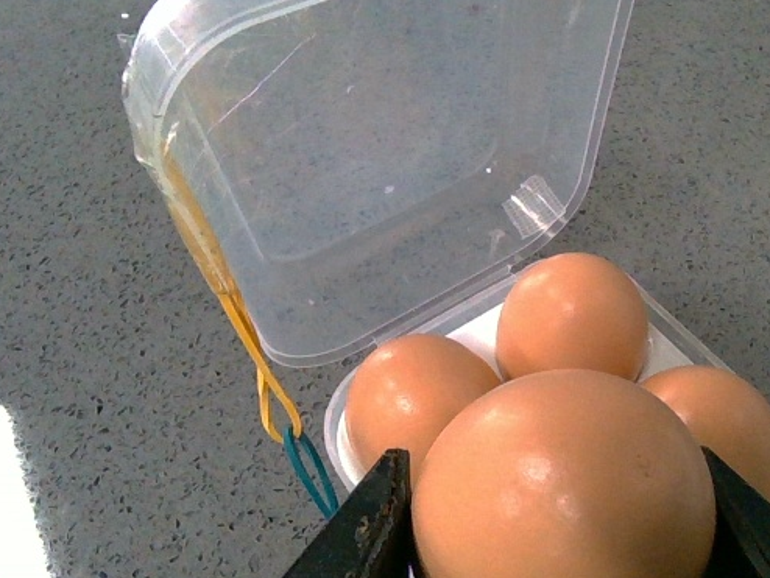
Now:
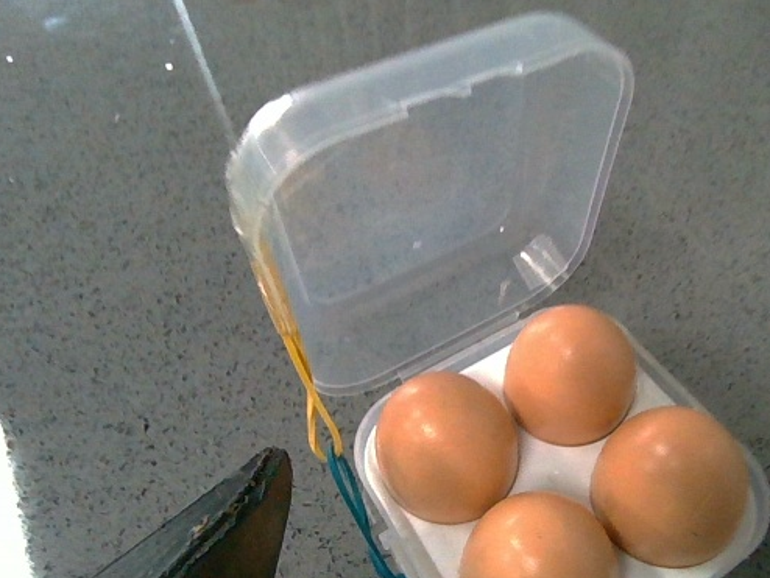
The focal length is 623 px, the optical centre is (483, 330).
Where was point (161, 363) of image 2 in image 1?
[116, 338]
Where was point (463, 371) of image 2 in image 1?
[449, 334]
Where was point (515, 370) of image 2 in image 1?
[507, 330]
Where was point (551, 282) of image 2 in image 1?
[547, 229]
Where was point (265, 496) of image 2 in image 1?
on the gripper
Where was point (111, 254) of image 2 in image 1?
[61, 220]
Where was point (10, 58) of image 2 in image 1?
out of view
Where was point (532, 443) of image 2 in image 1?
hidden
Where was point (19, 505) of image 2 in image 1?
out of view
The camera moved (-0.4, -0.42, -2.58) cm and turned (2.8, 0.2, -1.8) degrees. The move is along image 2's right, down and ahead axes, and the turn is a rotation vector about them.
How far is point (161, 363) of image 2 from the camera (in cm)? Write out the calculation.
Same point in image 1: (116, 338)
Lens distortion: small
Corrected for the turn = (116, 338) rotated by (-2.8, -0.2, 1.8) degrees = (112, 357)
Shift in x = 112 - 161 = -49 px
Pixels from centre = 112 - 483 = -371 px
Depth = (focal length · move right - pixels from centre · move ahead) / shift = (623 · (-0.4) - (-371) · (-2.58)) / (-49) = (-249.2 - 957.18) / (-49) = -1206.38 / (-49) = 24.6 cm
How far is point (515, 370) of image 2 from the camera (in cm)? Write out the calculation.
Same point in image 1: (507, 330)
Lens distortion: small
Corrected for the turn = (507, 330) rotated by (-2.8, -0.2, 1.8) degrees = (504, 361)
Shift in x = 504 - 515 = -11 px
Pixels from centre = 504 - 483 = 21 px
Depth = (focal length · move right - pixels from centre · move ahead) / shift = (623 · (-0.4) - 21 · (-2.58)) / (-11) = (-249.2 - (-54.18)) / (-11) = -195.02 / (-11) = 17.7 cm
